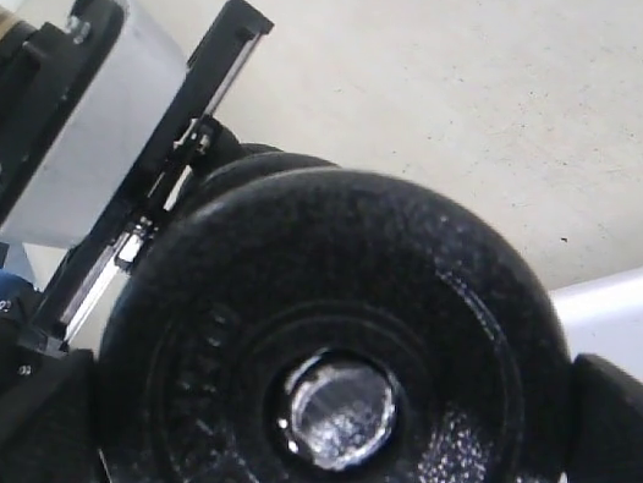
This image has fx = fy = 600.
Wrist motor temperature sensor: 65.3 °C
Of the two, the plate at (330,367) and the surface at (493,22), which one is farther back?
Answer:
The surface at (493,22)
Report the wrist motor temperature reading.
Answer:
65.3 °C
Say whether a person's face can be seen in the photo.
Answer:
No, there is no face in the photo.
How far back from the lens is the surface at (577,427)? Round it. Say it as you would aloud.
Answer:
Ten centimetres
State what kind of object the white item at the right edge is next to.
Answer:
The white item is next to a large black round disc.
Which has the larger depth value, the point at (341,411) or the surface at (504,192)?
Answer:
The surface at (504,192)
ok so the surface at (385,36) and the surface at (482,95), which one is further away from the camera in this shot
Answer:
The surface at (385,36)
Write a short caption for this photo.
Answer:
A black weight plate with a shiny metal center fills the view above a pale surface.
